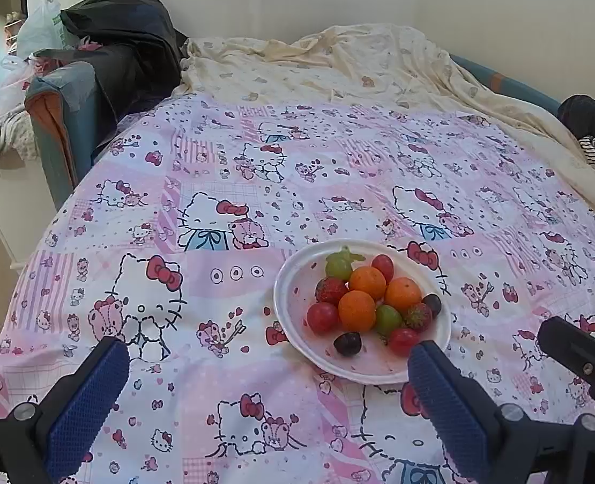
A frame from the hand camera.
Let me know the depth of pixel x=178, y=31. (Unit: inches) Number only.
49.7
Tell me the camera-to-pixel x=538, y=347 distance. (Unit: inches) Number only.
12.0
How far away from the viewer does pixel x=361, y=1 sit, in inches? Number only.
54.3
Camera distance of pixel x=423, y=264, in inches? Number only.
16.2
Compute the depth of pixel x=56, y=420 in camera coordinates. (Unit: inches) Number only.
2.2
